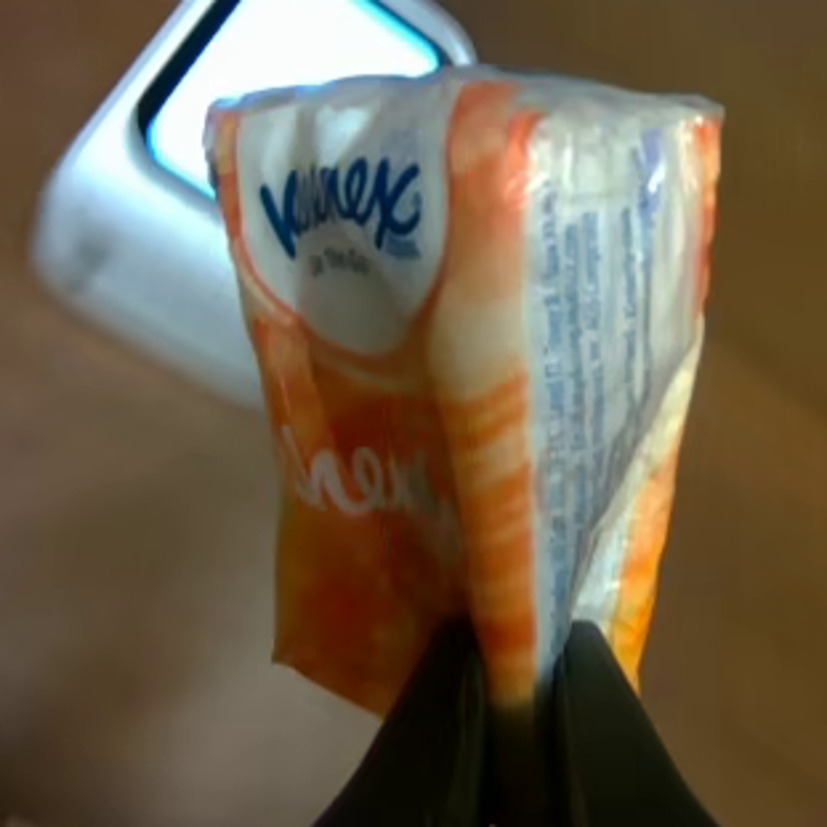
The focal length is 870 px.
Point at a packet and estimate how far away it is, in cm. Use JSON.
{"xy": [472, 206], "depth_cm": 7.1}
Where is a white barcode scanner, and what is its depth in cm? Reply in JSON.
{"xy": [299, 14], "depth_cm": 25.9}
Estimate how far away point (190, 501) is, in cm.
28.0
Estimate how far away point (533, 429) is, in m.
0.08
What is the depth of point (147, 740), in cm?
25.3
